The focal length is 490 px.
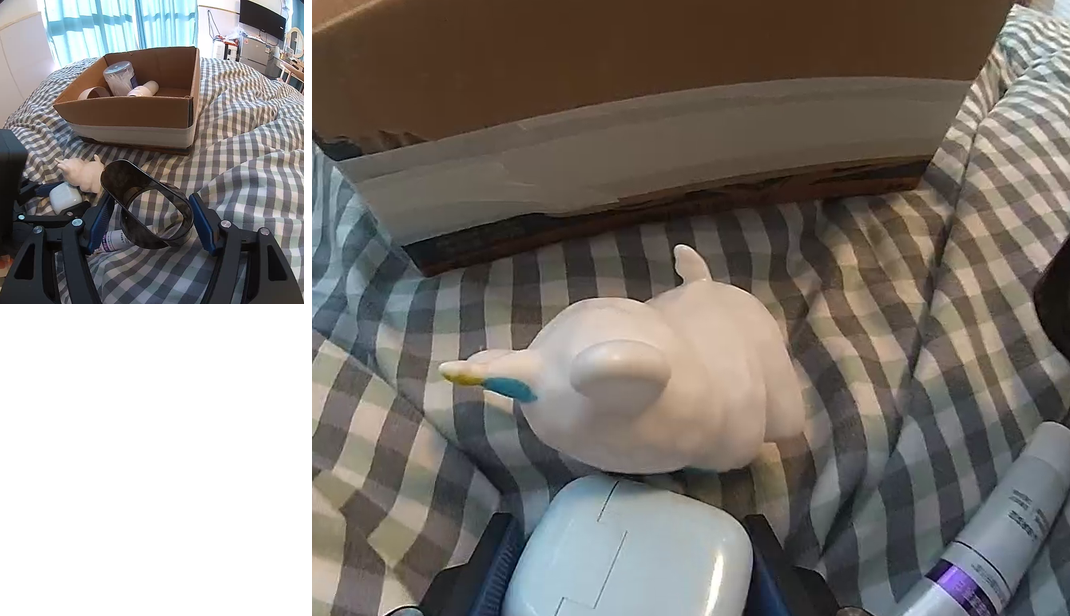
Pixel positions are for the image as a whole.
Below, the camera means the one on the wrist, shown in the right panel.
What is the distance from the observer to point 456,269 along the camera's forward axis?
0.534 ft

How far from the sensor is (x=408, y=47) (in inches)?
3.46

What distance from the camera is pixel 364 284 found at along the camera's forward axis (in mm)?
147

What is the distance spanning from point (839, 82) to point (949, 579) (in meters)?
0.141

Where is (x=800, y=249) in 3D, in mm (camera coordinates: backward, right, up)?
(-187, 42, 24)

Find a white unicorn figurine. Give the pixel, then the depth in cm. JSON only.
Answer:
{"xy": [669, 390], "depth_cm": 9.0}

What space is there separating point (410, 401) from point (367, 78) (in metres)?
0.092

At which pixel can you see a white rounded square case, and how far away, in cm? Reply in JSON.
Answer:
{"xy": [630, 614], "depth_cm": 8.0}

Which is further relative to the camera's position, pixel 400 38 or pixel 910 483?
pixel 910 483

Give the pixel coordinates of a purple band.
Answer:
(965, 595)

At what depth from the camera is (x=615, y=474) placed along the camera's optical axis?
0.104 m

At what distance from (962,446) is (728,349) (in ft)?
0.270

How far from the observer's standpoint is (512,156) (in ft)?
0.417

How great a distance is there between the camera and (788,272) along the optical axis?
0.182 m

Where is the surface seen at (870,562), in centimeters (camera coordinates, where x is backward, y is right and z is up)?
(-11.1, 5.0, -6.4)

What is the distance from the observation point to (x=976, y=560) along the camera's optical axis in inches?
3.93

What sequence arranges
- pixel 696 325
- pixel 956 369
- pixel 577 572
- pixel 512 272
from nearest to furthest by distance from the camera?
1. pixel 577 572
2. pixel 696 325
3. pixel 956 369
4. pixel 512 272

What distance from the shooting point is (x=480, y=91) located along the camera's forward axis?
0.106 m

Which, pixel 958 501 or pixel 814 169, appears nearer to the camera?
pixel 958 501
